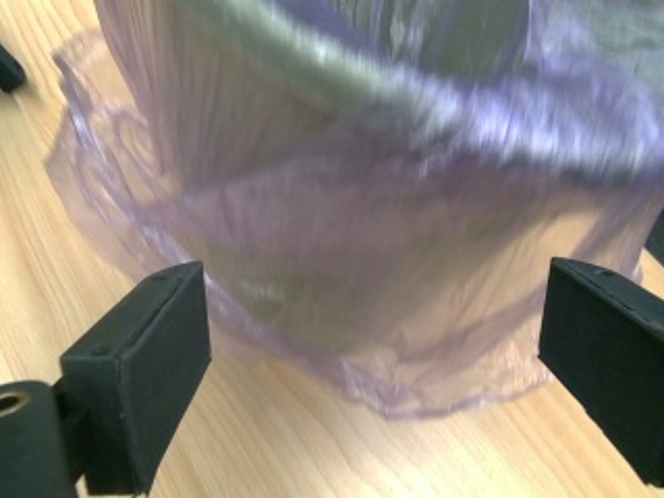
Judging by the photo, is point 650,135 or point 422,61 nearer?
point 650,135

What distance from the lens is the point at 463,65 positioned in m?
0.215

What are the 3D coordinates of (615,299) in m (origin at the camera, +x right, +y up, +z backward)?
(0.048, -0.009, -0.076)

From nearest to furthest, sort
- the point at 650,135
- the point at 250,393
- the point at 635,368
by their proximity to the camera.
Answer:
the point at 635,368
the point at 650,135
the point at 250,393

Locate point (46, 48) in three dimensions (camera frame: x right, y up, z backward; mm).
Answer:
(-211, 148, -332)

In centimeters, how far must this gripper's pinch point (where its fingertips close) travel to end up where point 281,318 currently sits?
11.3

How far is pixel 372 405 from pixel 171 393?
20.5cm

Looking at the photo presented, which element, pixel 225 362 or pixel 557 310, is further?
pixel 225 362

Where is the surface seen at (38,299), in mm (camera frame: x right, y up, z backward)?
(-155, -27, -237)

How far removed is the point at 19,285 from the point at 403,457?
22.9cm

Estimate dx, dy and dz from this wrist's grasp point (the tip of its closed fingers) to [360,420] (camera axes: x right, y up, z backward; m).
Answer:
(0.006, -0.091, -0.145)

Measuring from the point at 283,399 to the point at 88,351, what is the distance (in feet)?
0.656

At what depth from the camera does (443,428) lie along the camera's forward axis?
0.886ft

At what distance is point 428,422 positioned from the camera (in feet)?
0.884

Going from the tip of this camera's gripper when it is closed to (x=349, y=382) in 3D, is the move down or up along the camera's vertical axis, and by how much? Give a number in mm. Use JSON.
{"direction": "down", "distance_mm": 73}

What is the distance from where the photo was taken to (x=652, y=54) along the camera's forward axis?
16.1cm

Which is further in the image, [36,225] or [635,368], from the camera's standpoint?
[36,225]

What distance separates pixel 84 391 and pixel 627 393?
83 mm

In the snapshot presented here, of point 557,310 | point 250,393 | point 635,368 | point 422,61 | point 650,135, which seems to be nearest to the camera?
point 635,368

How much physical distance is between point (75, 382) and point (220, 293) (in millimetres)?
157

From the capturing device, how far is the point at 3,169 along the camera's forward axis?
27.1cm

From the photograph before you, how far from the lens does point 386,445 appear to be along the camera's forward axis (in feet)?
0.835

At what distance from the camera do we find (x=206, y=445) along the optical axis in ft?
0.743

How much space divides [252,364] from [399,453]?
0.097 metres

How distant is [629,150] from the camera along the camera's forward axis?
116mm

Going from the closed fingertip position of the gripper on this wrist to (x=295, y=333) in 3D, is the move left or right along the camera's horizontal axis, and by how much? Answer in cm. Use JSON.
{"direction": "left", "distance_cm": 2.8}

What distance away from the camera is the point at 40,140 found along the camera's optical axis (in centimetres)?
29.0
